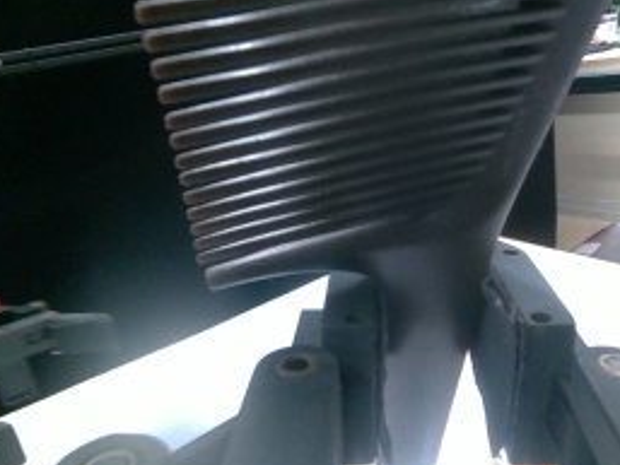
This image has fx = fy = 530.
Question: the camera and point x=92, y=145 less than 2000mm apart? Answer in JSON.
Answer: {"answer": true}

Question: the camera and point x=85, y=307 less than 500mm apart? Answer in JSON.
Answer: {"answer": false}

Question: the camera and point x=225, y=357 less than 820mm apart? Answer in JSON.
Answer: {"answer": true}

Question: the camera and point x=377, y=20 less than 40mm apart? Answer in JSON.
Answer: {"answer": false}

